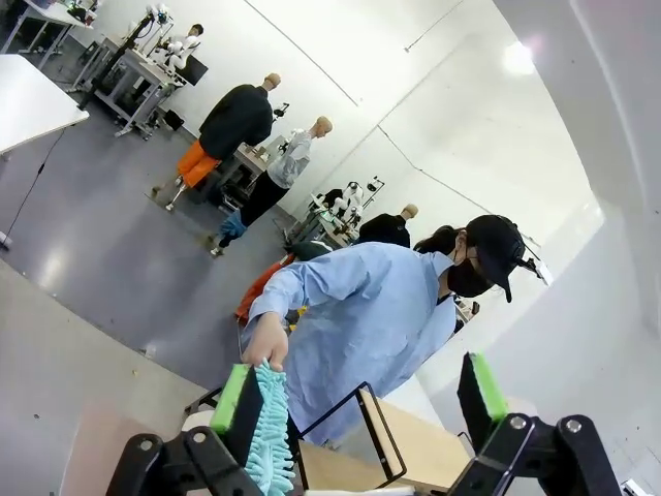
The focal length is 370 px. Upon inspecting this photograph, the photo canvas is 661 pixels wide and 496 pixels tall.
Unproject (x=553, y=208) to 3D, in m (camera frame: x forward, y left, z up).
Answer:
(3.973, -2.700, 0.554)

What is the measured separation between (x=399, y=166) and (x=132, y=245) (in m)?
5.116

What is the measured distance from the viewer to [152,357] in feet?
6.534

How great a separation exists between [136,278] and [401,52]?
554.2 cm

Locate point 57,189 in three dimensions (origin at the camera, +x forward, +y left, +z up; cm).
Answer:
(229.2, 209.5, 49.1)

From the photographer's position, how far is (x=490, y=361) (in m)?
2.201

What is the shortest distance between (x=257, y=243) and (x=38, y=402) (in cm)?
366.8

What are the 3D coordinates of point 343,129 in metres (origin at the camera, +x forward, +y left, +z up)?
(6.274, -0.217, 2.161)

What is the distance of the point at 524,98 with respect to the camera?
5086 millimetres

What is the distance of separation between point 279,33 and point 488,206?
13.703 ft

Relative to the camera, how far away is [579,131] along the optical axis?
1759mm

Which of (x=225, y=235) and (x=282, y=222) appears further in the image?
(x=282, y=222)

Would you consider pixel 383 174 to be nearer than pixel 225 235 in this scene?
No

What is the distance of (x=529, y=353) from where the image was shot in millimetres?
2284

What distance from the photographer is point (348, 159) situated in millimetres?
6497

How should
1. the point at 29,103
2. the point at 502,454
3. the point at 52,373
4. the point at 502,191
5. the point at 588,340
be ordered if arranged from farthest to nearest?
the point at 502,191 > the point at 588,340 > the point at 52,373 > the point at 29,103 > the point at 502,454

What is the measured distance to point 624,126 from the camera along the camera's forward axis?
1441 mm

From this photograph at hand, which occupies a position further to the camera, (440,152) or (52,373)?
(440,152)

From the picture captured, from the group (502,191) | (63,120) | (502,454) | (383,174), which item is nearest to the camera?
(502,454)

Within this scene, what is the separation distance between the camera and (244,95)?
10.346 ft

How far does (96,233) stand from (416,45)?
5744 mm

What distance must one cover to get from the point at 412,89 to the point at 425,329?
608.5 centimetres

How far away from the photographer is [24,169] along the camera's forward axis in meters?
2.064
